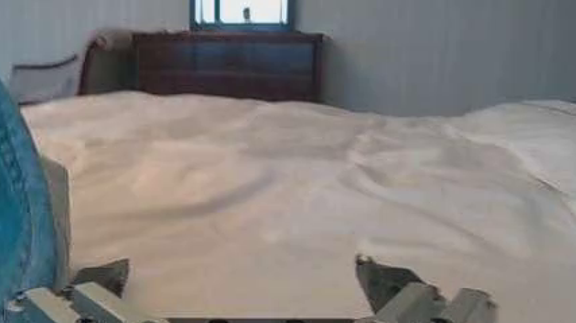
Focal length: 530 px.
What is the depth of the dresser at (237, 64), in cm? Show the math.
True size ≈ 112.6 cm
Endpoints: (137, 62), (320, 67)
Apparent size = √((320 - 137)² + (67 - 62)²) = 183 px
Distance from the camera = focal length · true size / apparent size = 530 · 112.6 / 183 = 326.1 cm
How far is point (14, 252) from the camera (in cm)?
22.2
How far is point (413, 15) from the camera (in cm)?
328.0
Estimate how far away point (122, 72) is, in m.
3.41
